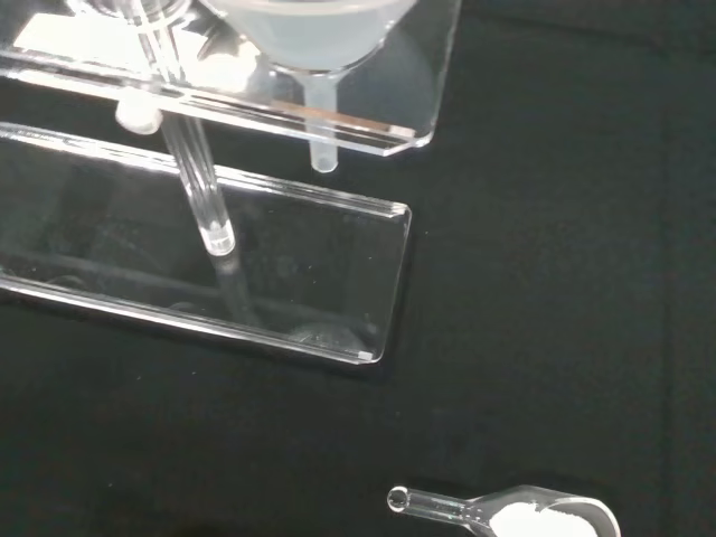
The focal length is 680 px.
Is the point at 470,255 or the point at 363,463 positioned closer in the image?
the point at 363,463

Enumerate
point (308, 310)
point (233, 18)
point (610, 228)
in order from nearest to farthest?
1. point (233, 18)
2. point (308, 310)
3. point (610, 228)

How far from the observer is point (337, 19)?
0.17 meters

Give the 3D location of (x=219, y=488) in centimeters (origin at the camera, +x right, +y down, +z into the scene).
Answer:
(-6.7, 10.4, 32.6)

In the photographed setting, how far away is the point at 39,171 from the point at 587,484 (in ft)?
1.11

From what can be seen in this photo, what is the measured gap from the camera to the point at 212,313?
0.36 meters

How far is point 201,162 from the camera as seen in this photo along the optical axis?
300mm

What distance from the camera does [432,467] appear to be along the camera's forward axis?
1.100 ft

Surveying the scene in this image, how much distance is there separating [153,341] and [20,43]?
0.601ft

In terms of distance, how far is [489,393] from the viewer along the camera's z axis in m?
0.35

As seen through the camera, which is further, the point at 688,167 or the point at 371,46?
the point at 688,167

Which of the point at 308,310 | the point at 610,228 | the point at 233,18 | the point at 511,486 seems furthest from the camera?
the point at 610,228

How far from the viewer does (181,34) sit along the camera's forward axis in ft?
0.68

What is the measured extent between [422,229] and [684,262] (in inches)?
5.85

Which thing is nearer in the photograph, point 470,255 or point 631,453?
point 631,453

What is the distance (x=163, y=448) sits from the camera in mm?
332

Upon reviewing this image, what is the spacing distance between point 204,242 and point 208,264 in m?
0.01

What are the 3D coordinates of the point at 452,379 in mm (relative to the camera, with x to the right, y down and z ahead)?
(47, 57, 354)

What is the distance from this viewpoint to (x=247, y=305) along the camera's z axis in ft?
1.20

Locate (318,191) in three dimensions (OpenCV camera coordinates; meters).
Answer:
(-0.025, -0.045, 0.396)

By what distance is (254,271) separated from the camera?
373 mm

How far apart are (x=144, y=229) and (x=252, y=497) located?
0.16 meters

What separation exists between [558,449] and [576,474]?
14mm
